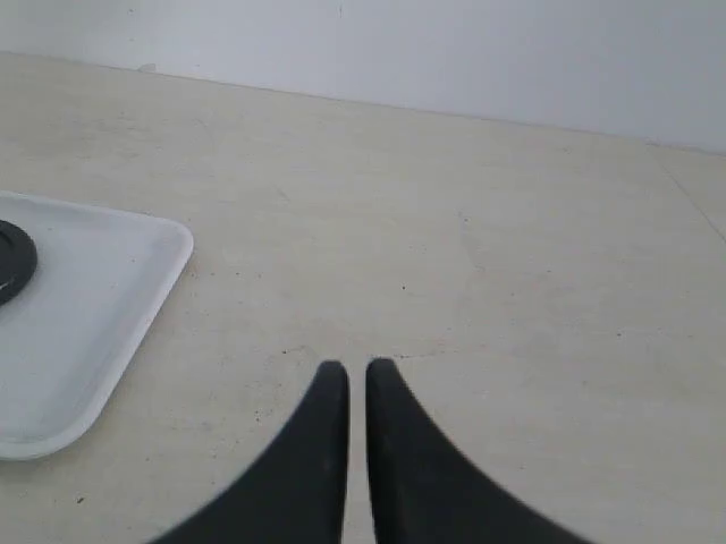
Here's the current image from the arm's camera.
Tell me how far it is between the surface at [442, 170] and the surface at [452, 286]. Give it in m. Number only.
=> 0.184
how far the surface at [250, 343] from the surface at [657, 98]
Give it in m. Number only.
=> 0.559
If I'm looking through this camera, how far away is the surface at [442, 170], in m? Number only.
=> 0.559
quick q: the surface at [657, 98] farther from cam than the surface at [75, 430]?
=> Yes
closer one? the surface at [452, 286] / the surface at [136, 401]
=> surface at [136, 401]
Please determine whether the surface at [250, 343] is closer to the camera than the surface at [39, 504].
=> No
